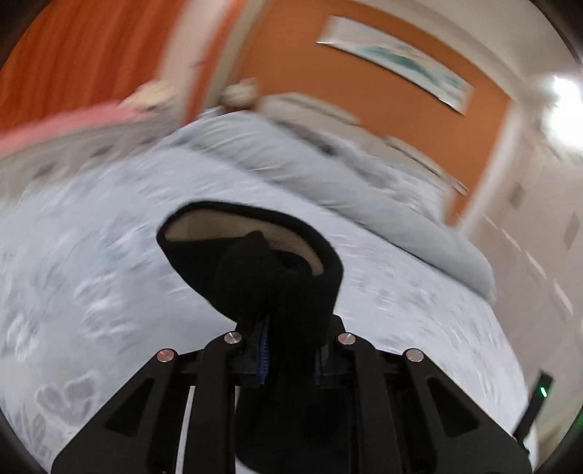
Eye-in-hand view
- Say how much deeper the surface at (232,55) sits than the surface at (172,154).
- about 2.4 ft
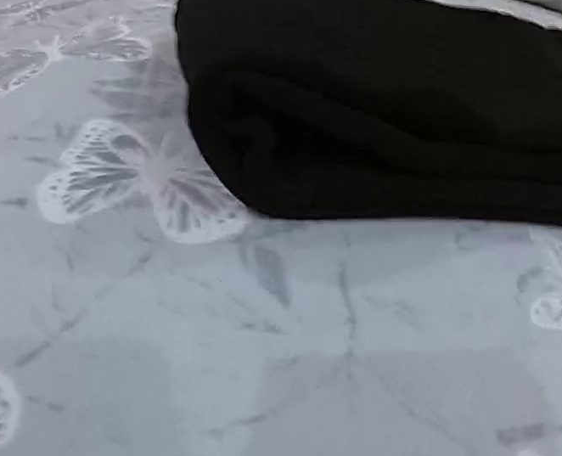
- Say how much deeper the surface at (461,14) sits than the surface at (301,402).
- about 0.5 ft
